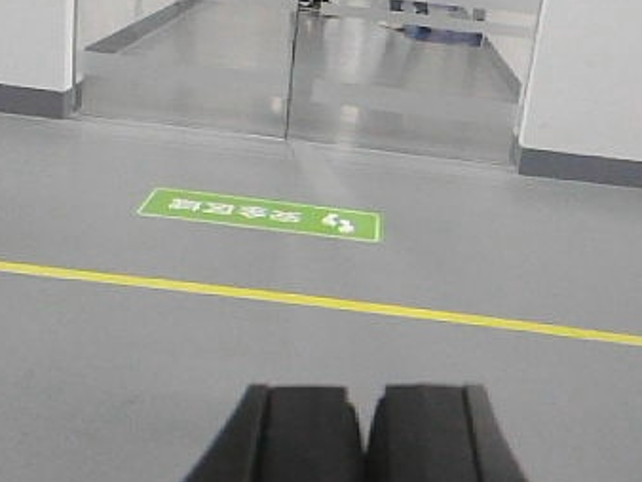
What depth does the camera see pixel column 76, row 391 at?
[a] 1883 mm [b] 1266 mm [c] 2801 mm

[a] 1883 mm

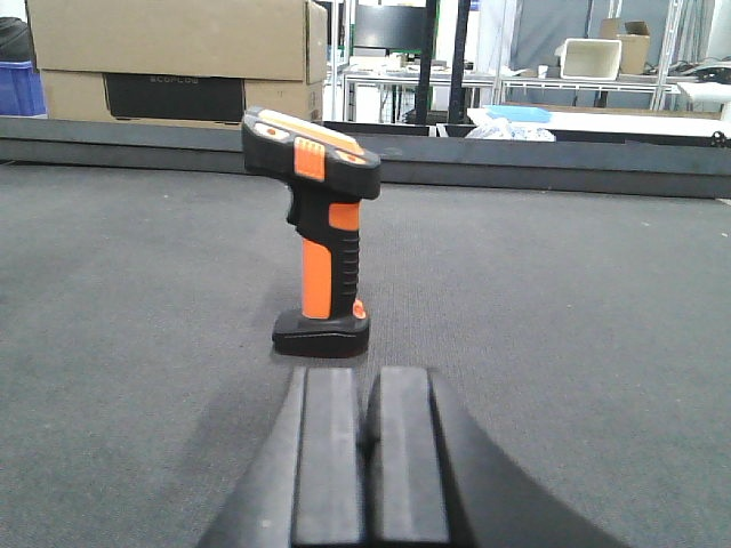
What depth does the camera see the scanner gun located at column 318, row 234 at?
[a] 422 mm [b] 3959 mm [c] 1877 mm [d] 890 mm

[a] 422 mm

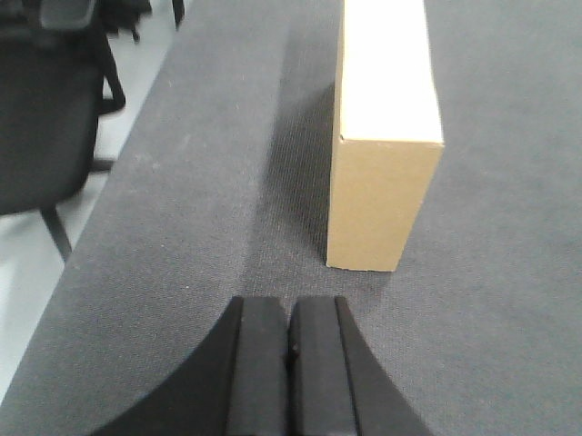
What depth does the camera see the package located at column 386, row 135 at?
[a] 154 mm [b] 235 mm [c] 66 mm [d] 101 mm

[b] 235 mm

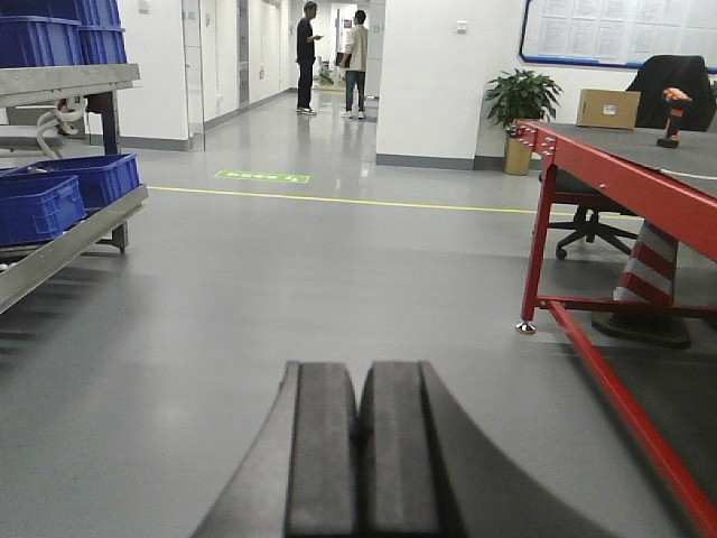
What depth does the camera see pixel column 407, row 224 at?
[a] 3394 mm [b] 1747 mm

[a] 3394 mm

